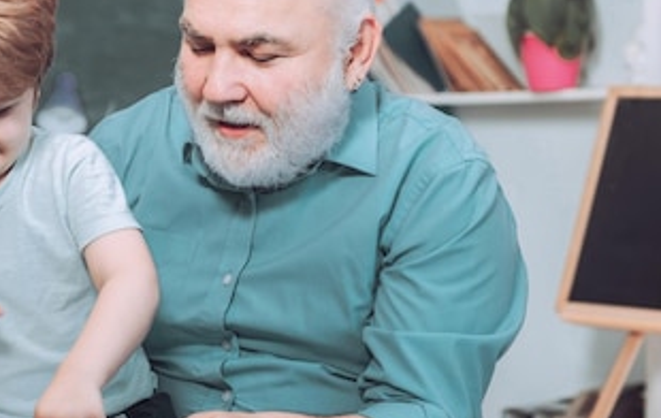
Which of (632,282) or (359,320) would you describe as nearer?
(359,320)

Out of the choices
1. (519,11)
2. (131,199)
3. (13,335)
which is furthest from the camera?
(519,11)

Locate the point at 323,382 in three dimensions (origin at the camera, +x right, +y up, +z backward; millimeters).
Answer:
(-9, -207, -2108)

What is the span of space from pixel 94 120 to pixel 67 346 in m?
2.46

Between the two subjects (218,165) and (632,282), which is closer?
(218,165)

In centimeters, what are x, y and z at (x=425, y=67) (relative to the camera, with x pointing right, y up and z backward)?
(25, 37, -467)

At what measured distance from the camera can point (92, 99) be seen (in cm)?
433

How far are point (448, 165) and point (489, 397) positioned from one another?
2826 millimetres

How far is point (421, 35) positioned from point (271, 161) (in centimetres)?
267

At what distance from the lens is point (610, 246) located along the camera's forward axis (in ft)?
11.9

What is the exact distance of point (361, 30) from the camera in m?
2.12

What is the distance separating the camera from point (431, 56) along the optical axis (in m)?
4.66

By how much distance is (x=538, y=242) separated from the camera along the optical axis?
469 centimetres

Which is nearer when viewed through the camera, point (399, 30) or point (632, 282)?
point (632, 282)

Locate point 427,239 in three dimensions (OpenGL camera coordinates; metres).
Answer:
(0.11, -0.04, -2.03)

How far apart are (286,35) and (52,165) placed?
1.00 feet

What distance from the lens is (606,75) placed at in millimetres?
4495

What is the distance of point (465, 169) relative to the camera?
6.80 feet

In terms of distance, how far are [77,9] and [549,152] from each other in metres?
1.29

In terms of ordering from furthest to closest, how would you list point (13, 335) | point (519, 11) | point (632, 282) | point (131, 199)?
point (519, 11) > point (632, 282) > point (131, 199) > point (13, 335)

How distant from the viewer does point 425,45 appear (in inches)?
184

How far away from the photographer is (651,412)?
13.0ft

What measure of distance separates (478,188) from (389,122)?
6.1 inches
